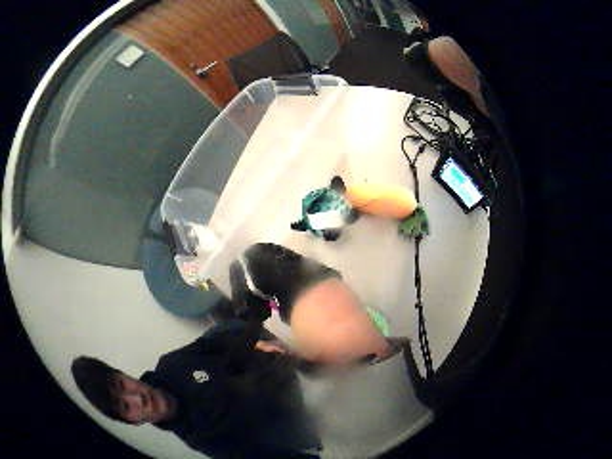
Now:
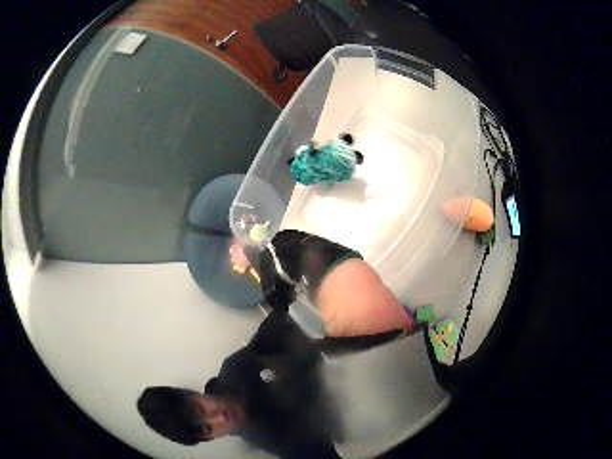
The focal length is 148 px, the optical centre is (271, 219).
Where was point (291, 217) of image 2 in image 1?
[218, 214]
